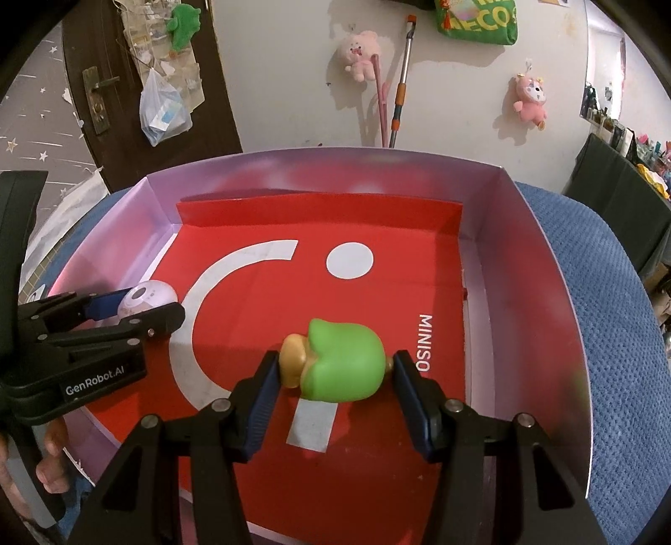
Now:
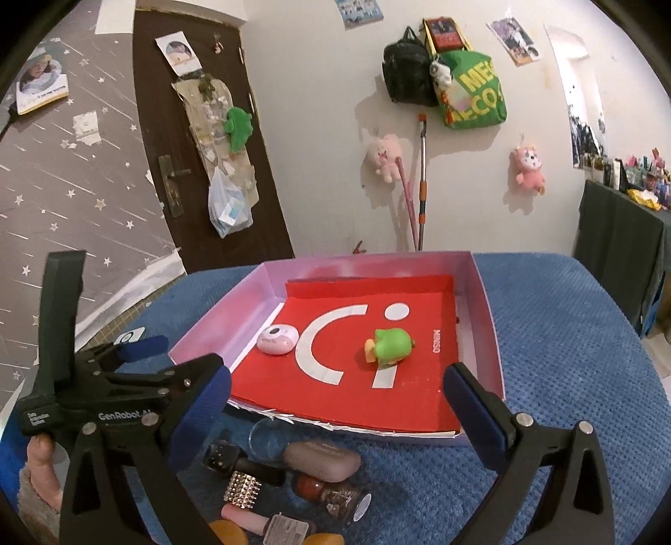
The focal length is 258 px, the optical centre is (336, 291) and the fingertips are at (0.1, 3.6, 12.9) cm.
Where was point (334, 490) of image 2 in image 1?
out of view
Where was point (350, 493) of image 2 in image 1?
out of view
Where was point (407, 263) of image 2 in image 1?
[379, 172]
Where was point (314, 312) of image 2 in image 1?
[212, 254]
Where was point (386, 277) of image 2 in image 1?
[337, 192]
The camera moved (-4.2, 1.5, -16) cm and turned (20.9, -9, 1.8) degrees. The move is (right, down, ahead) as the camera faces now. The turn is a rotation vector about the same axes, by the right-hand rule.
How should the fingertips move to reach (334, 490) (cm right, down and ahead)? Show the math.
Same point in image 1: out of view, so can't triangulate
Depth by eye ≈ 13.6 cm
Right of the camera ≈ -0.1 cm
Down from the camera ≈ 13.5 cm
From the fingertips = (right, down, depth) − fingertips = (-0.1, 13.5, 13.6) − (0.1, 3.6, 12.9) = (-0.2, 9.9, 0.7) cm
Would closing now pinch that exact spot? no
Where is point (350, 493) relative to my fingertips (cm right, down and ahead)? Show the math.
Same point in image 1: out of view, so can't triangulate
Depth by eye ≈ 13.2 cm
Right of the camera ≈ 0.9 cm
Down from the camera ≈ 13.4 cm
From the fingertips = (right, down, depth) − fingertips = (0.9, 13.4, 13.2) − (0.1, 3.6, 12.9) = (0.8, 9.8, 0.3) cm
Would closing now pinch that exact spot? no
